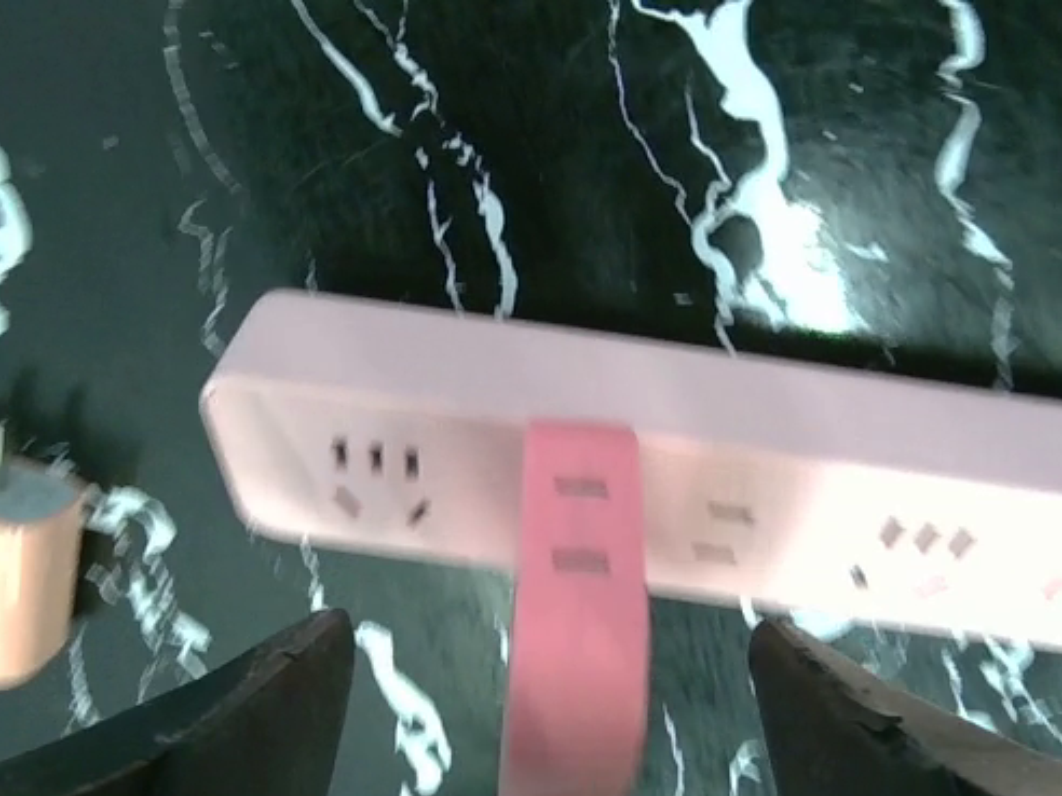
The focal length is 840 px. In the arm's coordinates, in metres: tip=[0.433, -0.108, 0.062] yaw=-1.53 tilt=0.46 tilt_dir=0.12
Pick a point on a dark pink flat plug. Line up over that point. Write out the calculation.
Dark pink flat plug: at (577, 650)
Spot straight below the gripper: (553, 634)
Error right in the image ≈ 0.004 m
Error up in the image ≈ 0.023 m
Image right, in the arm's axes = (cos(yaw), sin(yaw)) = (cos(-1.53), sin(-1.53)) = (0.041, -0.999)
Image up, in the arm's axes = (-sin(yaw), cos(yaw)) = (0.999, 0.041)
Move = error right · image right + error up · image up = 0.004 · (0.041, -0.999) + 0.023 · (0.999, 0.041) = (0.023, -0.003) m
Goal = tip + move = (0.433, -0.108) + (0.023, -0.003) = (0.456, -0.111) m
Length of the move = √(0.023² + (-0.003)²) = 0.023 m
Lined up already (within 0.02 m)? 0.023 ≥ 0.02, so no
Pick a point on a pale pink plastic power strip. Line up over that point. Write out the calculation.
Pale pink plastic power strip: at (994, 508)
Spot straight below the gripper: (553, 634)
Error right in the image ≈ 0.073 m
Error up in the image ≈ 0.025 m
Image right, in the arm's axes = (cos(yaw), sin(yaw)) = (cos(-1.53), sin(-1.53)) = (0.041, -0.999)
Image up, in the arm's axes = (-sin(yaw), cos(yaw)) = (0.999, 0.041)
Move = error right · image right + error up · image up = 0.073 · (0.041, -0.999) + 0.025 · (0.999, 0.041) = (0.028, -0.072) m
Goal = tip + move = (0.433, -0.108) + (0.028, -0.072) = (0.461, -0.180) m
Length of the move = √(0.028² + (-0.072)²) = 0.077 m
Lined up already (within 0.02 m)? 0.077 ≥ 0.02, so no
